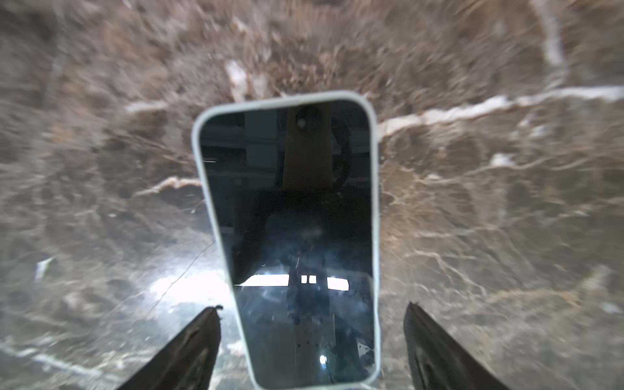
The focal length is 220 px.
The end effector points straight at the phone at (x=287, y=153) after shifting one centimetre left and six centimetres up.
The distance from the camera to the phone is ten centimetres.
